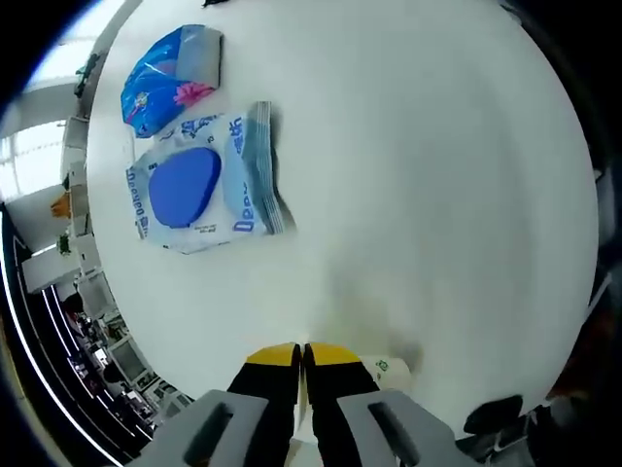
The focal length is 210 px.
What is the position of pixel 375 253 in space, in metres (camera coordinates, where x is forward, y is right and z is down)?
(0.141, 0.049, 0.005)

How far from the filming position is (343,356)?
0.297ft

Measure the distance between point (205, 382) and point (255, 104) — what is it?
498 millimetres

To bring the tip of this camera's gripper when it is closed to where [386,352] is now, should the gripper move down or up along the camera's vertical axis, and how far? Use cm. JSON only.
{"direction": "down", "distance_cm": 4.6}

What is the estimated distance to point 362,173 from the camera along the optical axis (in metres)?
0.129

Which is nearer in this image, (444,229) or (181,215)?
(444,229)

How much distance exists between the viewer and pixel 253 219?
14.3 cm

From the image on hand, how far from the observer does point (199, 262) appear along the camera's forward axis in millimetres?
213

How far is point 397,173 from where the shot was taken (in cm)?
12.1

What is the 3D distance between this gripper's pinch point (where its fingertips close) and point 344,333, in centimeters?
6.2

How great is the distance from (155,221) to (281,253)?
6.49 inches

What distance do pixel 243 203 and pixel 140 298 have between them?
0.428 metres

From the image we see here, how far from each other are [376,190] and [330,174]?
0.110 feet

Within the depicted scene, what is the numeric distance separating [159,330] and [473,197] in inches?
22.03

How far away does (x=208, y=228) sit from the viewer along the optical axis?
166 millimetres

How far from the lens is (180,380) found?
0.439 meters

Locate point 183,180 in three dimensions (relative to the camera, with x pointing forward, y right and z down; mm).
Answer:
(166, -121, -64)

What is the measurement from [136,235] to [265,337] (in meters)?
0.296

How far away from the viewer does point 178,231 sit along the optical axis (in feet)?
0.600

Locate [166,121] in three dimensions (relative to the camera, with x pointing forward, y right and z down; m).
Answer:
(0.165, -0.166, -0.148)

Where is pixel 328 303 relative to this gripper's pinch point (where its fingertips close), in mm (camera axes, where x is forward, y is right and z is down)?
(41, 20, -4)

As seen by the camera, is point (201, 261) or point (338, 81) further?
point (201, 261)

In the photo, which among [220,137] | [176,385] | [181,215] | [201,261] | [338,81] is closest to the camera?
[338,81]

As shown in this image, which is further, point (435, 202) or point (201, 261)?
point (201, 261)

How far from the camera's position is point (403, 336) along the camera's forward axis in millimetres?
149

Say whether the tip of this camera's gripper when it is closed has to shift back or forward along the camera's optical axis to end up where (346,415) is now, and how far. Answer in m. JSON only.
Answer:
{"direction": "back", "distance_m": 0.076}

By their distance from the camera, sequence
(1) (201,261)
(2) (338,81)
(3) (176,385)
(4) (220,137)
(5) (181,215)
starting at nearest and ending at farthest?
(2) (338,81)
(4) (220,137)
(5) (181,215)
(1) (201,261)
(3) (176,385)
